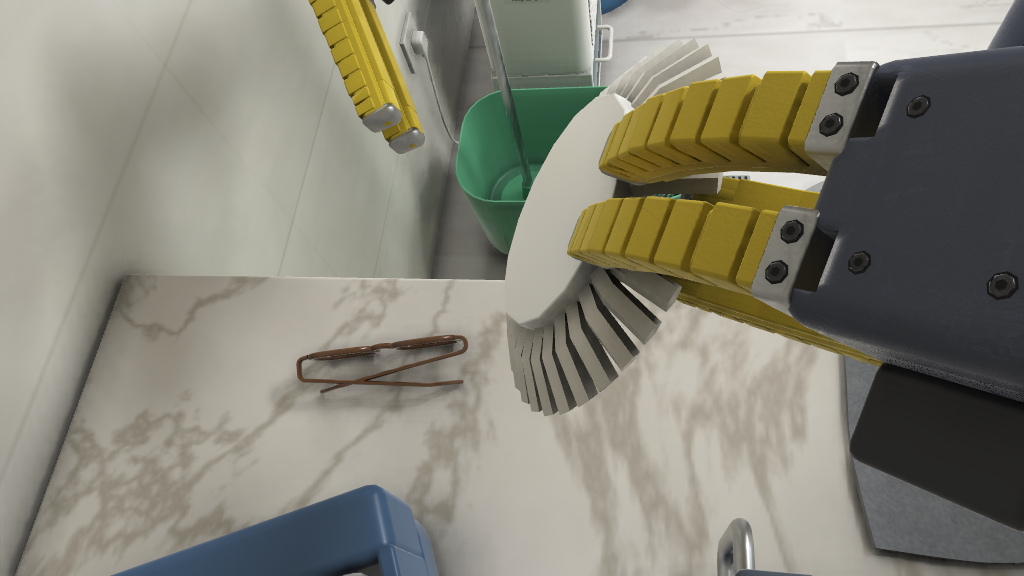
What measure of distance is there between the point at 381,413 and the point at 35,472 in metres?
0.284

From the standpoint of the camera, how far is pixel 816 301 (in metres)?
0.132

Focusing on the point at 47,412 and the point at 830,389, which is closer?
the point at 830,389

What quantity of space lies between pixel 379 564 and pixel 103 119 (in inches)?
18.91

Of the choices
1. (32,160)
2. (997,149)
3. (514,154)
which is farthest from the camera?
(514,154)

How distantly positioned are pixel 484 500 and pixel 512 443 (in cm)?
4.5

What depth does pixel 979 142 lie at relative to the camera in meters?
0.115

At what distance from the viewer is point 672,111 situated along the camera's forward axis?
0.602ft

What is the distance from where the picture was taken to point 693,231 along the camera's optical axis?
160 millimetres

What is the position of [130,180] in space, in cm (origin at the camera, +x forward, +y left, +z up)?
(68.3, 35.7, 10.1)

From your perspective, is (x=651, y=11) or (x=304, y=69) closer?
(x=304, y=69)

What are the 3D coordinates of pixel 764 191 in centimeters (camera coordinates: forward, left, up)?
(23.7, -8.2, 3.1)

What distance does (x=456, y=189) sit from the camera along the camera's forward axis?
5.622ft

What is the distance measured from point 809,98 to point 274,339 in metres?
0.540

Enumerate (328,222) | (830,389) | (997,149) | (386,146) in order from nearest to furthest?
(997,149) < (830,389) < (328,222) < (386,146)

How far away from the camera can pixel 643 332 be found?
0.769ft

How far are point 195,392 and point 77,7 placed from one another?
1.117ft

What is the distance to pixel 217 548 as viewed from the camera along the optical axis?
435 millimetres

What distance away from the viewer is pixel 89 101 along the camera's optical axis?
0.632 metres

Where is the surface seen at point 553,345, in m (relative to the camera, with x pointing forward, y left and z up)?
(0.273, -0.016, -0.022)

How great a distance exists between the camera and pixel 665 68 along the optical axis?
0.275 meters

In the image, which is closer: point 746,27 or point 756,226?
point 756,226

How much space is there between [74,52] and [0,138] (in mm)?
111
